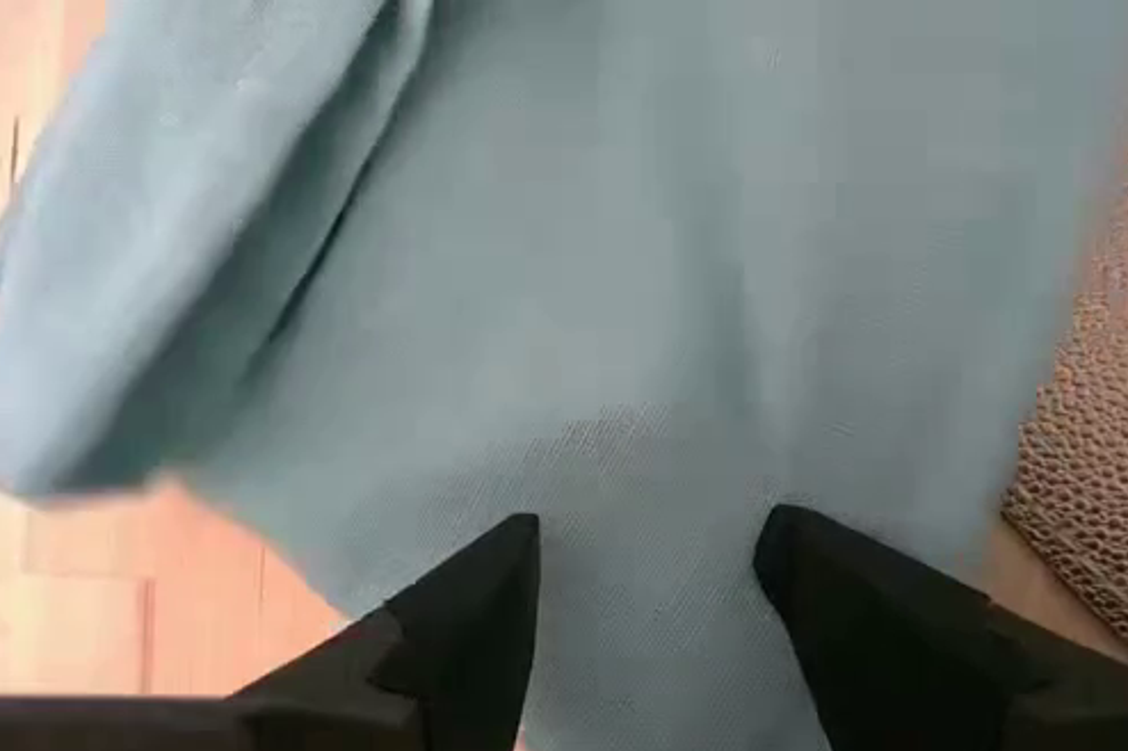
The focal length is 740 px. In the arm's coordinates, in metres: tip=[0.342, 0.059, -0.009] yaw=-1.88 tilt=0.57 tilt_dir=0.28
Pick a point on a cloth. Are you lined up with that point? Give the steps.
Cloth: pixel (601, 263)
Spot straight below the gripper: (676, 546)
Error right in the image ≈ -0.011 m
Error up in the image ≈ 0.045 m
Image right, in the arm's axes = (cos(yaw), sin(yaw)) = (cos(-1.88), sin(-1.88)) = (-0.304, -0.953)
Image up, in the arm's axes = (-sin(yaw), cos(yaw)) = (0.953, -0.304)
Move = error right * image right + error up * image up = -0.011 * (-0.304, -0.953) + 0.045 * (0.953, -0.304) = (0.046, -0.003) m
Goal = tip + move = (0.342, 0.059) + (0.046, -0.003) = (0.388, 0.056) m
Length of the move = sqrt(0.046^2 + (-0.003)^2) = 0.046 m
Lined up (within 0.02 m)? 0.046 >= 0.02, so no
